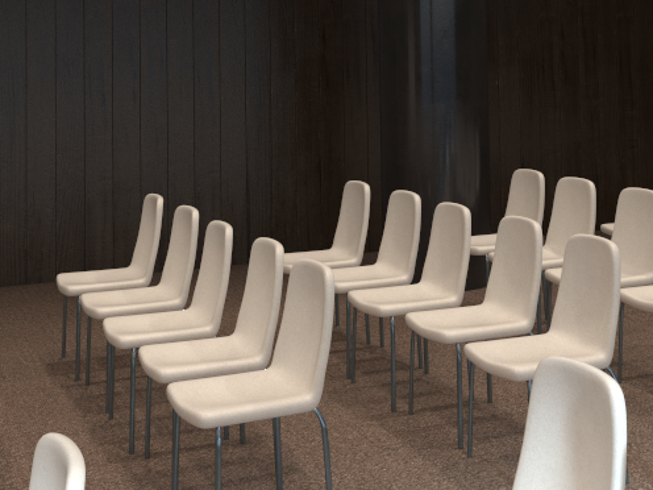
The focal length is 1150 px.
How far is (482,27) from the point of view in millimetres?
8125

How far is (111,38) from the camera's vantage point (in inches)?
347

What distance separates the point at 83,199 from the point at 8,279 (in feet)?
2.54

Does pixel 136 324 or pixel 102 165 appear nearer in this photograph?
pixel 136 324

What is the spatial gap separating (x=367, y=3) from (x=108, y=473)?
219 inches

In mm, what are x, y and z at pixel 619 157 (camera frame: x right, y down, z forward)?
(2724, -796, 10740)

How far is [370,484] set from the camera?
4.77 m

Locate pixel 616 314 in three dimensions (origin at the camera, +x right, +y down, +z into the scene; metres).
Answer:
(1.14, 0.26, 4.65)

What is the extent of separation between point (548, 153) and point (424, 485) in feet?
20.2

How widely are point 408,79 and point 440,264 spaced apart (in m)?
2.36

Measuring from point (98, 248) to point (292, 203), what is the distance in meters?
1.59

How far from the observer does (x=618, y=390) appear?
9.14 ft

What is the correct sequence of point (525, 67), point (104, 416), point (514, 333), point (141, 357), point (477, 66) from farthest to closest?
point (525, 67) → point (477, 66) → point (104, 416) → point (514, 333) → point (141, 357)

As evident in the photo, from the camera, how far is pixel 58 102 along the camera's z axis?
28.7 feet

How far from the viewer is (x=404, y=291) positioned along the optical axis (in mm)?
6003

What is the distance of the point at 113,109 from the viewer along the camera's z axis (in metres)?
8.91

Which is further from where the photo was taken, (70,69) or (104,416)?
(70,69)

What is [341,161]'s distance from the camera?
9.69 m

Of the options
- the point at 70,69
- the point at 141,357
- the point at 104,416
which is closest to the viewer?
the point at 141,357

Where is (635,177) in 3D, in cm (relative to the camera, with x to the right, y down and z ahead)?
(289, -62, 1083)

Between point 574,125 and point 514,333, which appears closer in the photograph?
point 514,333

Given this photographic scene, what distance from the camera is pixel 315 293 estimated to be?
14.5 feet

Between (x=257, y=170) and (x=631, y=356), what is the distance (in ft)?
12.7
